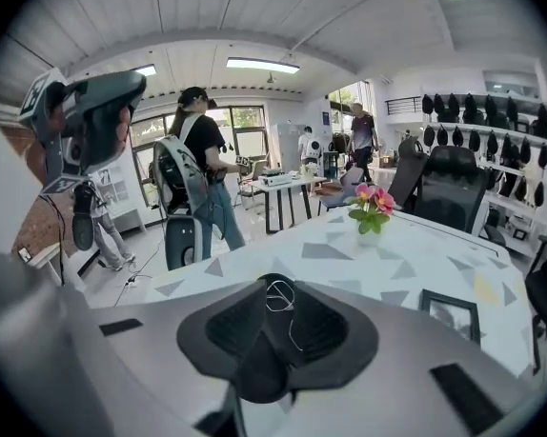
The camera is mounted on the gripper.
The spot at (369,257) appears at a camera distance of 28.1 cm.
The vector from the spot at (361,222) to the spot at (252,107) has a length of 452.8 cm.
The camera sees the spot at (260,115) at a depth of 361.3 cm.
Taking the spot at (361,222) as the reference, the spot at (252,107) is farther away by 314.9 cm.
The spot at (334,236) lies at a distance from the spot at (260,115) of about 446.0 cm.
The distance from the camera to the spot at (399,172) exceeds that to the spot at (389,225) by 61.8 cm.
